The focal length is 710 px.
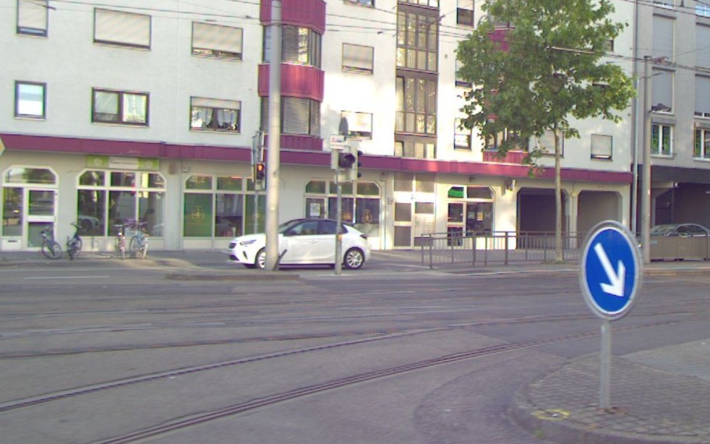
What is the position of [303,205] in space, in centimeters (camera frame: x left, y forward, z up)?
(206, 2989, 65)

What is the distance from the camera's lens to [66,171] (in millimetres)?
26414

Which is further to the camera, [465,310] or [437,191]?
[437,191]

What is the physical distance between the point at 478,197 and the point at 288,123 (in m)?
11.9

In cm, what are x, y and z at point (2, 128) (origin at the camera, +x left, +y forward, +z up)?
(1142, 2455, 297)

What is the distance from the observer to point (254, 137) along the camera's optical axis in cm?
2514

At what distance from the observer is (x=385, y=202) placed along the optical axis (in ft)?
102

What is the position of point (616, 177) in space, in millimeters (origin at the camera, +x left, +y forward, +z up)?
(-13806, 36382, 2264)

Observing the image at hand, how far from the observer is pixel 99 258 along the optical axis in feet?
69.9

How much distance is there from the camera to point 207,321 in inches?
372

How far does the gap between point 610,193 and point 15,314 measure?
33020mm

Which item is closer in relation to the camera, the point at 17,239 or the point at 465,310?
the point at 465,310

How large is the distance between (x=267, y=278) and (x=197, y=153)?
14463mm

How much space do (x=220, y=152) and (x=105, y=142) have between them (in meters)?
4.11

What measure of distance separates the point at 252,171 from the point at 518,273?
11.3 meters

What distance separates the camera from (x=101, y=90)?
88.6 feet

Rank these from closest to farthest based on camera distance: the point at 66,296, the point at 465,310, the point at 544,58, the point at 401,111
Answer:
the point at 465,310
the point at 66,296
the point at 544,58
the point at 401,111

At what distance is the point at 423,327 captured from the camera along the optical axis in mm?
8991

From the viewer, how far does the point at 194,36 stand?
28018 mm

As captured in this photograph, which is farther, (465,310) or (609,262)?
(465,310)

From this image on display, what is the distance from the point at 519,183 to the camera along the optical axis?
1481 inches

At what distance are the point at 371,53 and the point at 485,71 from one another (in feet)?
30.5

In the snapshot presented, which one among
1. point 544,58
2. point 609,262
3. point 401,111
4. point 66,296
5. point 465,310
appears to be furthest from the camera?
point 401,111
